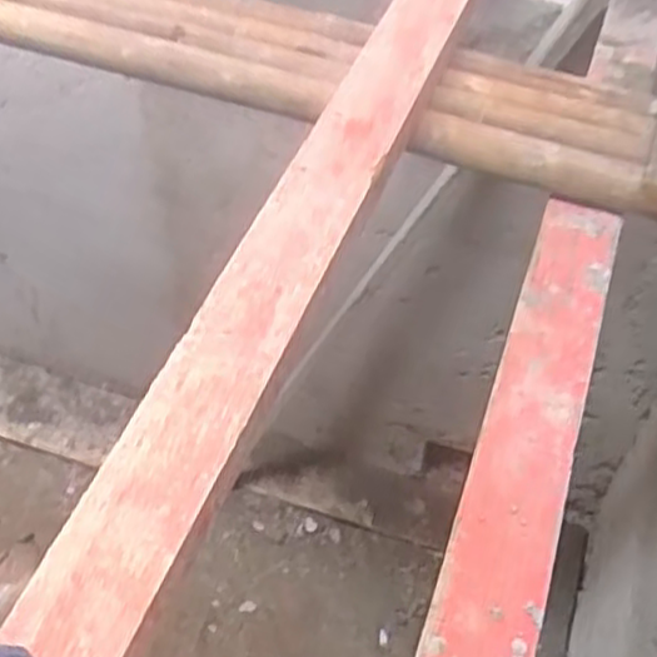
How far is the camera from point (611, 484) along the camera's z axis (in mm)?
2358

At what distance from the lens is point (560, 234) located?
3.371 feet

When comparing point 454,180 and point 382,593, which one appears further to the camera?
point 382,593

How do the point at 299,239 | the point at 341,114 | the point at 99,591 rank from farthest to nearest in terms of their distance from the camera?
the point at 341,114 → the point at 299,239 → the point at 99,591

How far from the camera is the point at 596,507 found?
2.426 meters

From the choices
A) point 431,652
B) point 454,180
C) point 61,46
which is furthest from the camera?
point 454,180

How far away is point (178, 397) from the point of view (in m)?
0.749

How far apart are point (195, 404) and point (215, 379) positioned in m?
0.029

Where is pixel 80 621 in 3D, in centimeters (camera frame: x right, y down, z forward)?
(-17.3, 20.4, 61.5)

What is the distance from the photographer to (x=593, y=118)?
111.1 centimetres

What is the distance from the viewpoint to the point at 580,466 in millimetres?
2426

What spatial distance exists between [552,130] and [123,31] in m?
0.573

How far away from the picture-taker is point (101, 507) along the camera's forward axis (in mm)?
677

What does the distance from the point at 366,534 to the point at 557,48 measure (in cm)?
148.0

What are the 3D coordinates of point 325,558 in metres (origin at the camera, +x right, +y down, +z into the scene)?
(-0.008, 0.657, 2.502)

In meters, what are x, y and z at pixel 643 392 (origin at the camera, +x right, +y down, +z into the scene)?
(0.766, 0.155, 2.128)

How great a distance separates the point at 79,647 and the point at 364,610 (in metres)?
1.912

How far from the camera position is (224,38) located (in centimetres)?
124.7

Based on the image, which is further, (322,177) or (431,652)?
(322,177)

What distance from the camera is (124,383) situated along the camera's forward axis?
9.208ft

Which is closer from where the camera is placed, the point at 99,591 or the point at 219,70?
the point at 99,591

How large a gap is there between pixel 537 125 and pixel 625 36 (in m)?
0.382

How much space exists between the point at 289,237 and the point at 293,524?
1.822 meters
